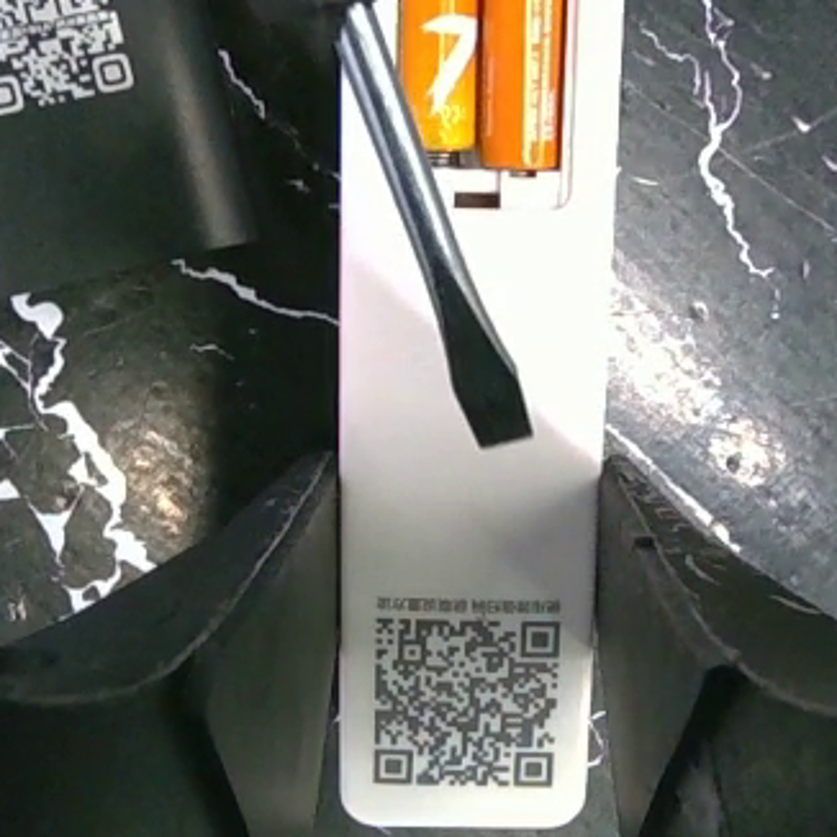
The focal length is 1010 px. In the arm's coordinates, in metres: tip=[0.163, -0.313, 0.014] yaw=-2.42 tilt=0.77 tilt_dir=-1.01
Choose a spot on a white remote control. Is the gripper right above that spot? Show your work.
White remote control: at (471, 496)
Spot straight below the gripper: (465, 480)
Gap right in the picture: about -0.002 m
Gap up in the picture: about 0.002 m
Picture right, in the arm's axes = (cos(yaw), sin(yaw)) = (cos(-2.42), sin(-2.42)) = (-0.751, -0.661)
Picture up, in the arm's axes = (-sin(yaw), cos(yaw)) = (0.661, -0.751)
Move = gap right * picture right + gap up * picture up = -0.002 * (-0.751, -0.661) + 0.002 * (0.661, -0.751) = (0.003, 0.000) m
New position = tip + move = (0.163, -0.313) + (0.003, 0.000) = (0.166, -0.313) m
Length of the move = sqrt(0.003^2 + 0.000^2) = 0.003 m
Lined up (within 0.02 m)? 0.003 < 0.02, so yes
